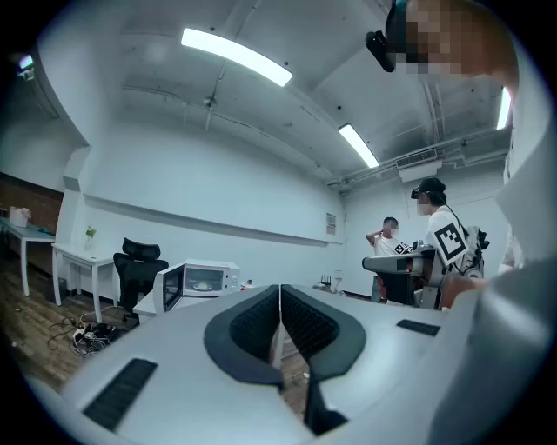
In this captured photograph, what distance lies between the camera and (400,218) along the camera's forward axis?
2451 mm

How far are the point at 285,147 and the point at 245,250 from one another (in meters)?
2.085

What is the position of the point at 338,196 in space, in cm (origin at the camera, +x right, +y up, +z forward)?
(185.2, 78.6, 377.7)

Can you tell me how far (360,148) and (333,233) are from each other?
87.37 inches

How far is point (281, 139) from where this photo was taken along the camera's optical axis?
2149 mm

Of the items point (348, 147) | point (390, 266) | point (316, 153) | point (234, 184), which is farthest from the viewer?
point (316, 153)

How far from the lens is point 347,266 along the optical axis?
133.24 inches

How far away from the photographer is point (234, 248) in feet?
6.767

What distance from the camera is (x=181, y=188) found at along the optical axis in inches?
62.33

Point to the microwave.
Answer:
[202,280]

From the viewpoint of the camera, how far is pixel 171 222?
1.579m

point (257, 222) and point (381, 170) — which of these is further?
point (381, 170)

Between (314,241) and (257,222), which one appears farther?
(314,241)

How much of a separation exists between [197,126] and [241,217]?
70.21 inches

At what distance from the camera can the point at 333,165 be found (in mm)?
2967

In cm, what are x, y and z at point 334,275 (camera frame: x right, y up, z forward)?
(154.9, -145.5, 332.5)

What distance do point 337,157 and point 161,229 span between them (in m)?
3.594

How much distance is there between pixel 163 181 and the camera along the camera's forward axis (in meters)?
1.440
